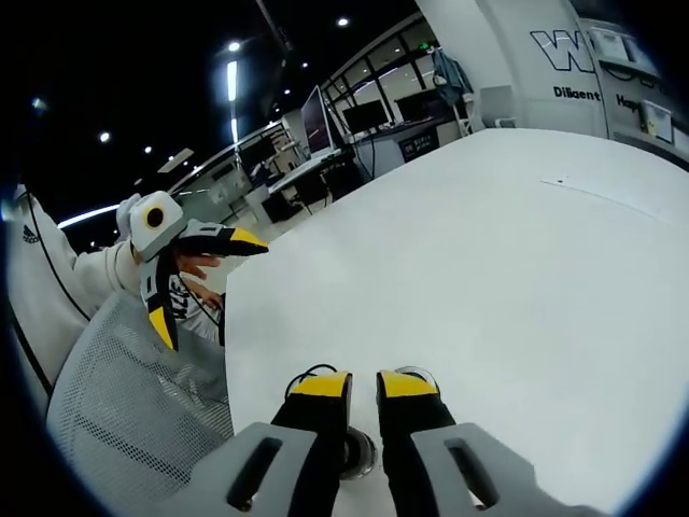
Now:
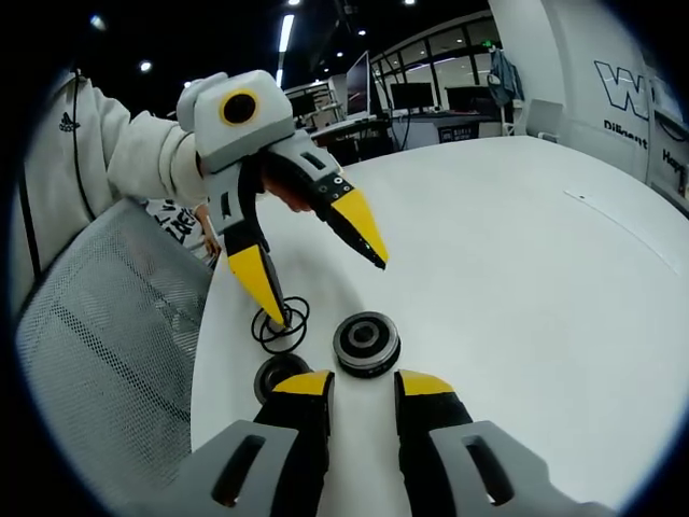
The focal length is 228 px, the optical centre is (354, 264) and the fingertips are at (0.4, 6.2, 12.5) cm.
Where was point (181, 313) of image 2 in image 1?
[197, 392]
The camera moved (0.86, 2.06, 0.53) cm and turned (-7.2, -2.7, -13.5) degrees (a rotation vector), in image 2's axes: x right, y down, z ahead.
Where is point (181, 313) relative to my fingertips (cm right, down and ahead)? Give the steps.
Match in image 1: (197, 392)
Lens distortion: too large to triangulate
Depth ~ 21.6 cm
Right of the camera ~ -21.2 cm
Down from the camera ~ 6.0 cm
Offset = (right, down, depth) - fingertips = (-21.2, 6.0, 21.6) - (0.4, 6.2, 12.5) = (-21.6, -0.2, 9.1) cm
Would closing now pinch that exact spot? no
